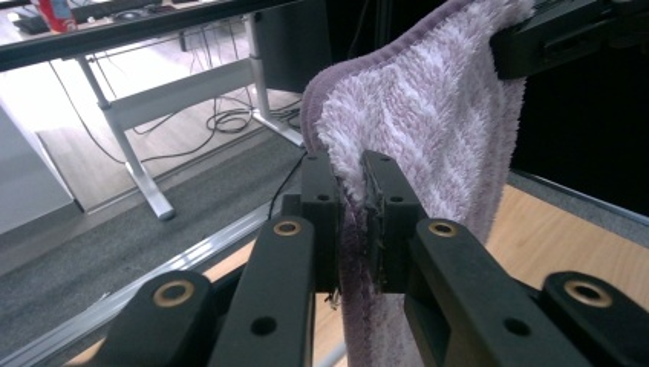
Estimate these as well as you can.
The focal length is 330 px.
depth of pixel [574, 225]
(in millimeters)
Looks like 484 mm.

Estimate depth: pixel [262, 317]. (in millimeters)
It's roughly 53 mm from the lens.

Compute the depth of pixel [23, 298] in camera coordinates. (in millimeters)
It's roughly 1158 mm from the lens.

Check which of pixel [219, 115] and pixel [464, 256] is farther from the camera.
Pixel [219, 115] is farther.

Let me know whether pixel [476, 161] is farther from the camera than 81 mm.
yes

Distance from pixel [574, 225] to pixel [476, 161] in millimeters?
Around 449 mm, point to point.

I'd like the distance from the camera to pixel [187, 45]. (in millimeters)
2926 mm or so.

